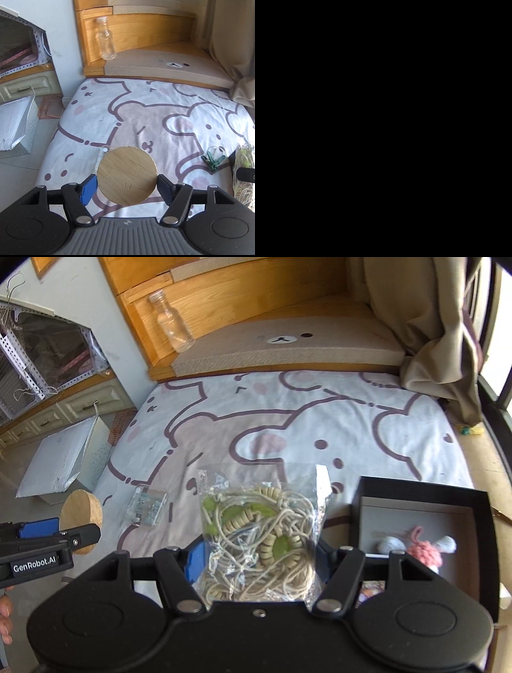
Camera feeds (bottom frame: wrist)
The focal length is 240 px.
### Report the depth value at the black open box at [416, 493]. [millimeters] Format: JSON
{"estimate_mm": 252}

### Report the depth value at the spot at [127, 577]. [millimeters] Format: JSON
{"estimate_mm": 66}

### Report the depth value at the spot at [370, 287]. [millimeters] Format: JSON
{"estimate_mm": 444}

### Report the depth value at the spot at [360, 454]. [millimeters] Format: JSON
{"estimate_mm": 347}

### Report the depth value at the spot at [78, 537]. [millimeters] Format: JSON
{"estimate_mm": 145}

### Report the depth value at the spot at [375, 449]. [millimeters] Format: JSON
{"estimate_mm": 348}

